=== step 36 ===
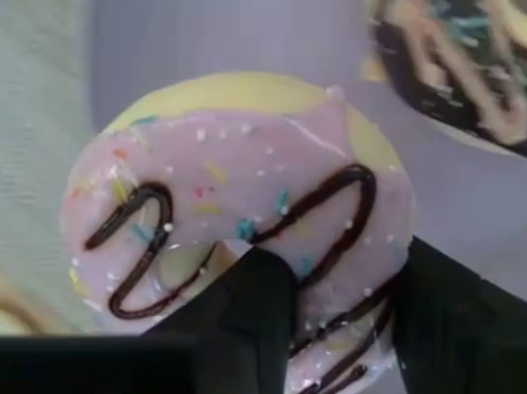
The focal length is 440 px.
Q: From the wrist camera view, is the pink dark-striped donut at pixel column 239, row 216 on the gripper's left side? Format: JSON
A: {"result": true}
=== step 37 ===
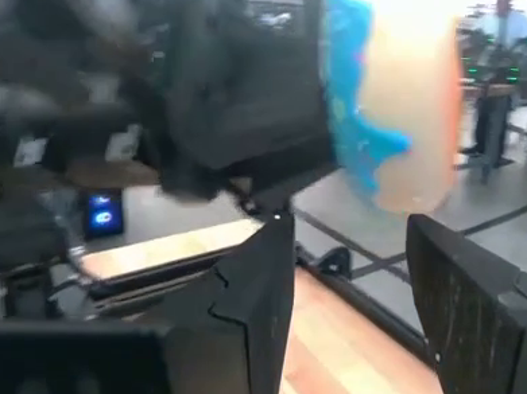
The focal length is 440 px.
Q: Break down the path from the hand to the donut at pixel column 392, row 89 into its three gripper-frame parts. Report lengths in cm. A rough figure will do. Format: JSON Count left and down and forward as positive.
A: {"left_cm": -1, "down_cm": -4, "forward_cm": 0}
